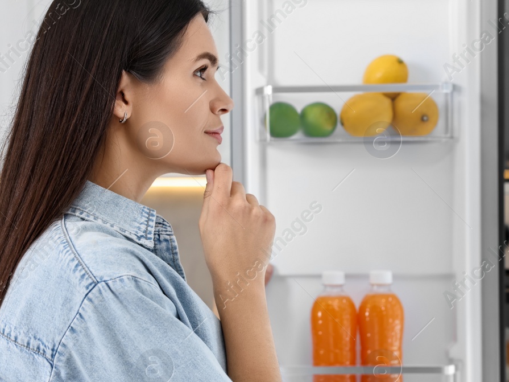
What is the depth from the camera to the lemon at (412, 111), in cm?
116.1
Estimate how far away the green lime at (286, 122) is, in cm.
118.1
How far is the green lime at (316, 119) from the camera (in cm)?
117.6
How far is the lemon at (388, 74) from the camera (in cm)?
117.6
